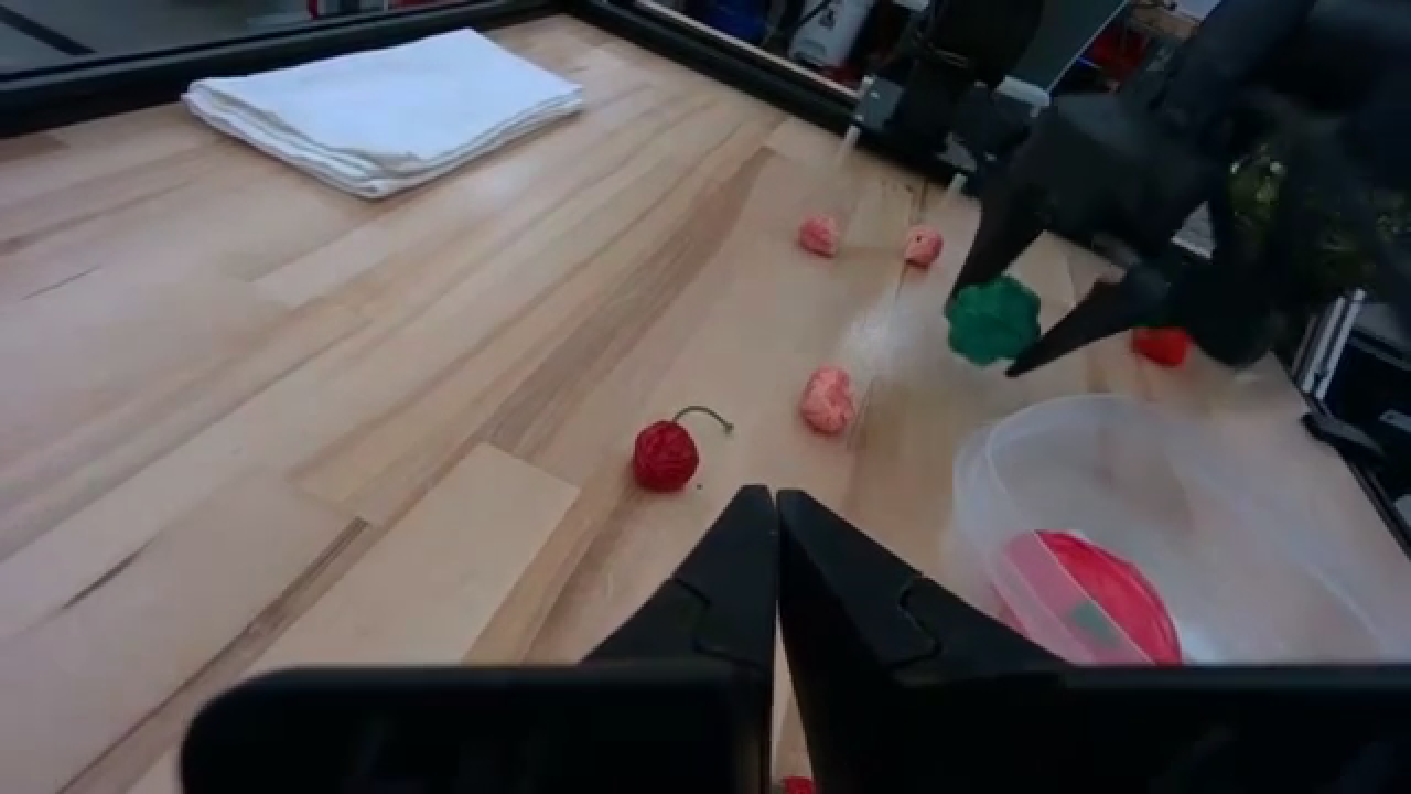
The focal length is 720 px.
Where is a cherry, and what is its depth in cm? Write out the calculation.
Location: (669, 451)
Edge pixels: (655, 423), (697, 466)
Apparent size = √((697 - 655)² + (466 - 423)²) = 60 px
Physical size ≈ 2.3 cm
Distance from the camera = focal length × physical size / apparent size = 720 × 2.3 / 60 = 27.6 cm
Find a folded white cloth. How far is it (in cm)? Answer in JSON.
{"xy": [389, 100], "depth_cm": 42.1}
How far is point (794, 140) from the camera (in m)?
0.643
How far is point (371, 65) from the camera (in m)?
0.450
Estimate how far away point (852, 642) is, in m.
0.069
